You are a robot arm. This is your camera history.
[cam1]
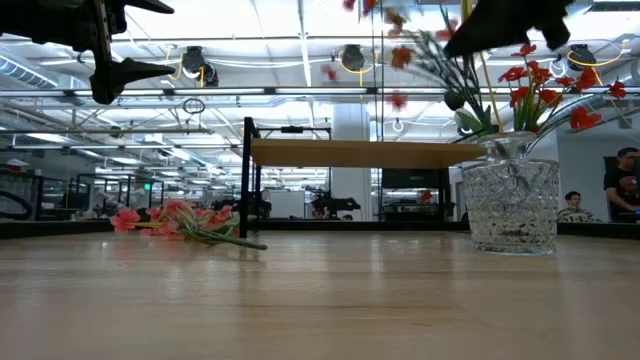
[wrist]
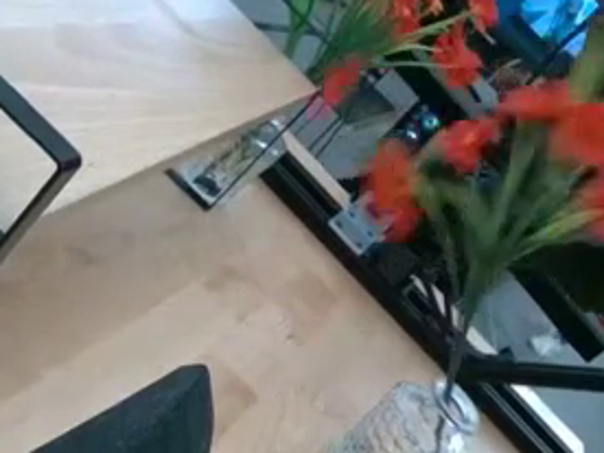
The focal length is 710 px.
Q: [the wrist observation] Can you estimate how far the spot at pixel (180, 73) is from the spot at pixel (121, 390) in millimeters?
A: 183
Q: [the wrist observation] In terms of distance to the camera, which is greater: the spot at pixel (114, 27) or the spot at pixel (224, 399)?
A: spot at pixel (224, 399)
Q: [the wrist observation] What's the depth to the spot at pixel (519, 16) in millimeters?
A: 1286
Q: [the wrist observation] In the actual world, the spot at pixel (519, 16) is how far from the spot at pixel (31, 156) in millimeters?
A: 1211
